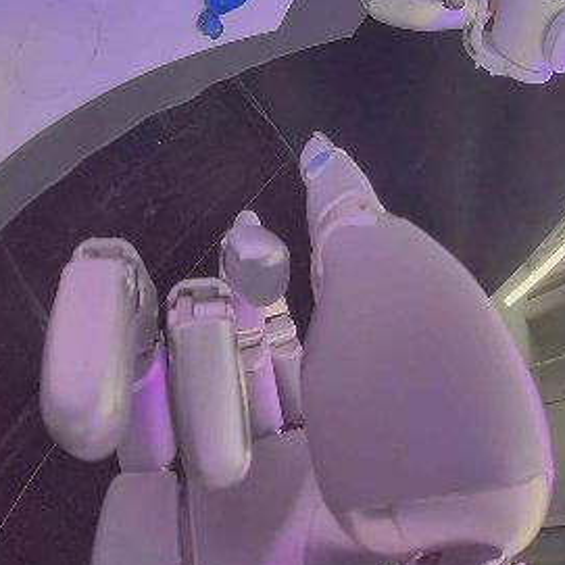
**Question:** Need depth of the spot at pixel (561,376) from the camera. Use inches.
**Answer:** 72.2

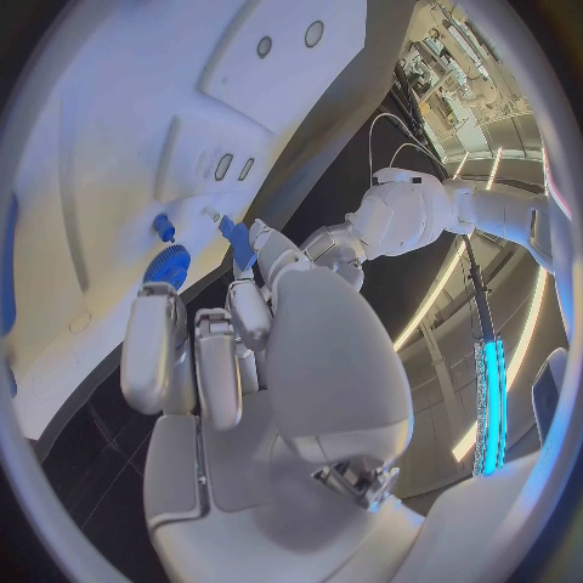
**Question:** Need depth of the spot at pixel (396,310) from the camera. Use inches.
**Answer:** 40.3

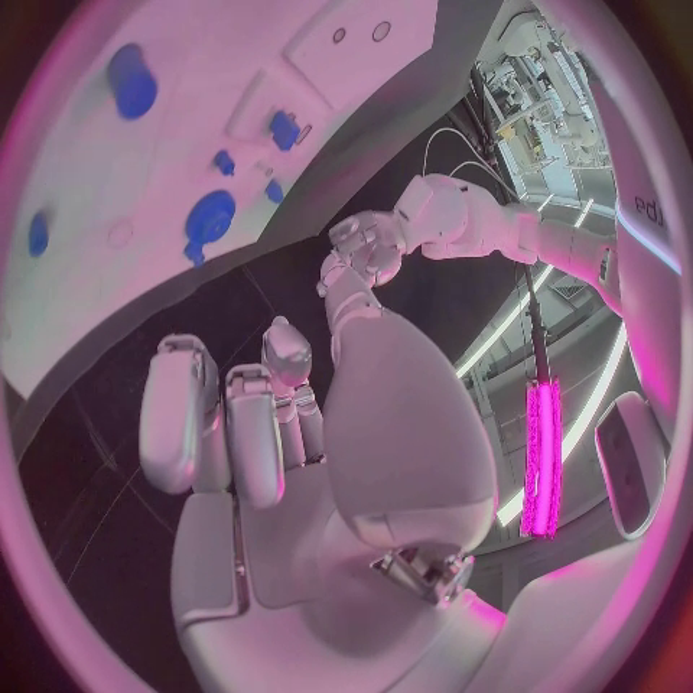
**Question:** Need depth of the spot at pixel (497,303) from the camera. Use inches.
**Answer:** 43.4

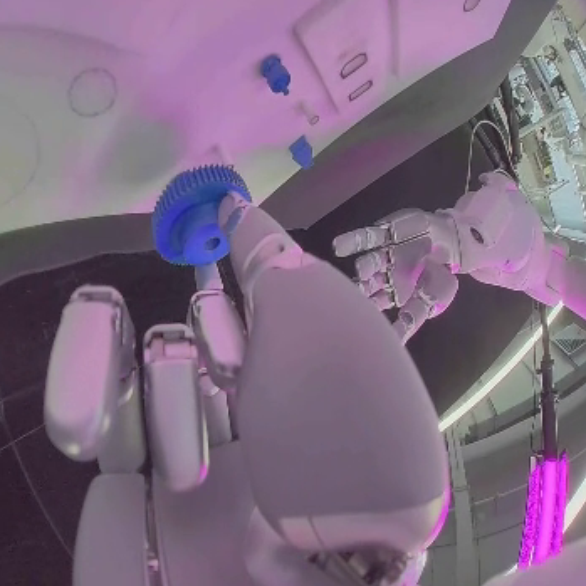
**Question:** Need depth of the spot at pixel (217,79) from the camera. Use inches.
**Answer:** 4.1

